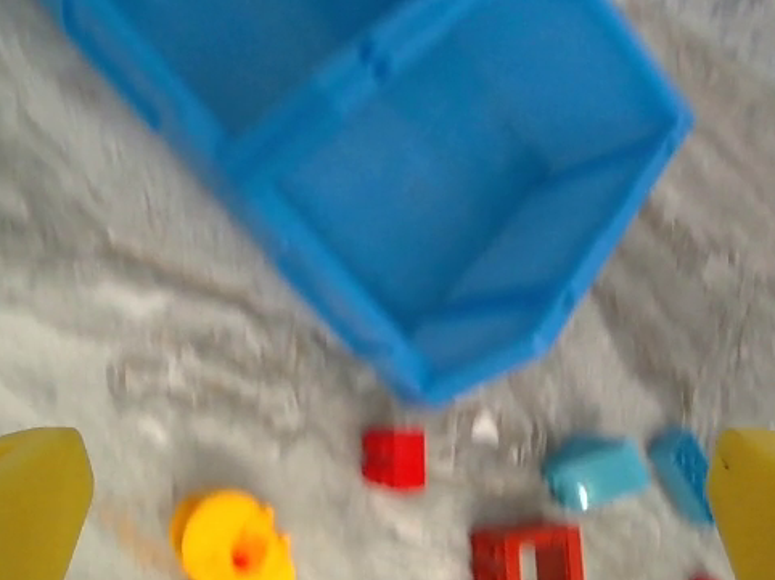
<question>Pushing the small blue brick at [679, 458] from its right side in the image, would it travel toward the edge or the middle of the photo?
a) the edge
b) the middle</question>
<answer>b)</answer>
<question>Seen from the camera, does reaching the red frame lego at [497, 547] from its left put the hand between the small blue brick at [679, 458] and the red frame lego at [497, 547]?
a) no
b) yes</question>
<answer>a)</answer>
